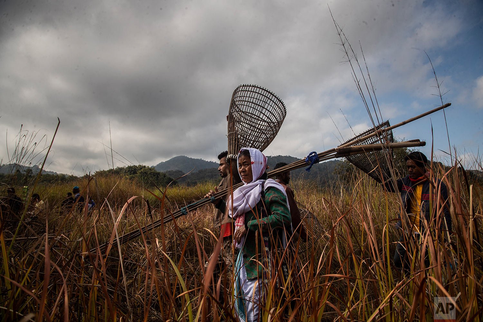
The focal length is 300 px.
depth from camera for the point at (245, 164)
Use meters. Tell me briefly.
From the viewpoint of this photo, the point at (245, 164) is 2.68 metres away.
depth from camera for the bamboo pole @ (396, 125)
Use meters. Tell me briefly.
From the viewpoint of this photo, the bamboo pole @ (396, 125) is 2.74 metres away.
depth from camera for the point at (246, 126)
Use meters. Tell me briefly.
From the viewpoint of this photo, the point at (246, 126) is 3.43 metres away.
